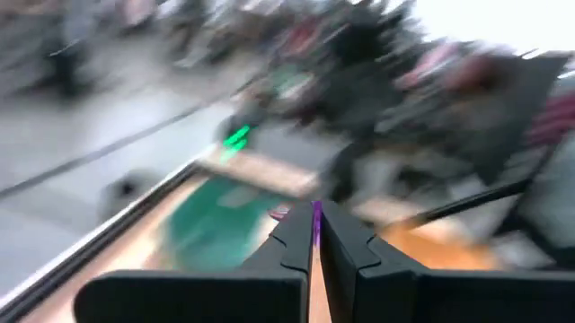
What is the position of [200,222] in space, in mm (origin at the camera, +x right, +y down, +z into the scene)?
(-177, 119, 582)

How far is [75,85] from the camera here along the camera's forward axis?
299.6 centimetres

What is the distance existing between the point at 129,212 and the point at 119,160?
212.1 centimetres

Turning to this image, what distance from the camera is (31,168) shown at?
1975mm

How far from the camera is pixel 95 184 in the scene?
6.580ft

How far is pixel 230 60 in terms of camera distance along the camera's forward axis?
15.522 ft

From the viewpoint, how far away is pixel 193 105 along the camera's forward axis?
13.396ft

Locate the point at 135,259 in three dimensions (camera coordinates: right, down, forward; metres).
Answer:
(-0.253, 0.157, 0.473)

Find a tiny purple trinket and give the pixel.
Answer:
(316,222)

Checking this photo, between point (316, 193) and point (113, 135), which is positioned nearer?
point (316, 193)

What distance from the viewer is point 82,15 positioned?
143.84 inches

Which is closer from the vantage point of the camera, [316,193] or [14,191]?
[316,193]

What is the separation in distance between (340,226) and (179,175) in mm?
687

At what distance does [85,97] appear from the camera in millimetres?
3356

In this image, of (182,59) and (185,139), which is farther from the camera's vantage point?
(182,59)

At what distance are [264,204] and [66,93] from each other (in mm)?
3400

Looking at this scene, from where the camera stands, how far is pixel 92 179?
2.038 meters

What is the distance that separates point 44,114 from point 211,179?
2946 millimetres
